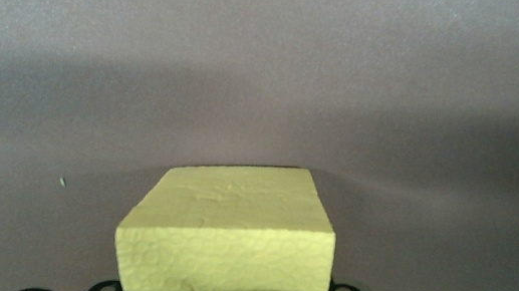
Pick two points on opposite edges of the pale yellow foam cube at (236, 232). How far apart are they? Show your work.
True size ≈ 5.9 cm
Edge pixels: (115, 234), (333, 232)
Apparent size = √((333 - 115)² + (234 - 232)²) = 218 px
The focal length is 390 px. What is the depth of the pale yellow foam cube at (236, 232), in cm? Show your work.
Distance from the camera = focal length × true size / apparent size = 390 × 5.9 / 218 = 10.6 cm
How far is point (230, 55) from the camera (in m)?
0.160
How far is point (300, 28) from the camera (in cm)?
15.9
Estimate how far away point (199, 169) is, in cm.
16.3
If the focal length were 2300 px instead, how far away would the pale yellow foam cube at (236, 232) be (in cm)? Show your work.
Distance from the camera = focal length × true size / apparent size = 2300 × 5.9 / 218 = 62.2 cm
